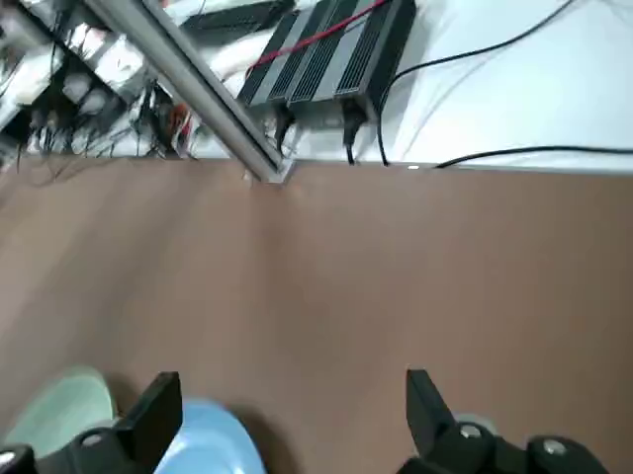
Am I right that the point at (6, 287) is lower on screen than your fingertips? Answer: No.
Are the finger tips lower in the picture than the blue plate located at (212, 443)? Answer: No.
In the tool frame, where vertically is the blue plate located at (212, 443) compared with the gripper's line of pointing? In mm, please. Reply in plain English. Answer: For the arm to point straight at the blue plate located at (212, 443), its up/down shift in the gripper's own frame is 154mm down.
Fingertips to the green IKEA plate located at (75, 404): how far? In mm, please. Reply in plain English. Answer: From the end effector fingertips to the green IKEA plate located at (75, 404) it is 437mm.
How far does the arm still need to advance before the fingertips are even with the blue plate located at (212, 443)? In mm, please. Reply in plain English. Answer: The gripper's remaining advance to be level with the blue plate located at (212, 443) is 174mm.
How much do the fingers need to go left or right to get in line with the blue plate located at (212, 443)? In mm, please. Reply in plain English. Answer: The lateral move that lines the hand up with the blue plate located at (212, 443) is 88mm to the left.
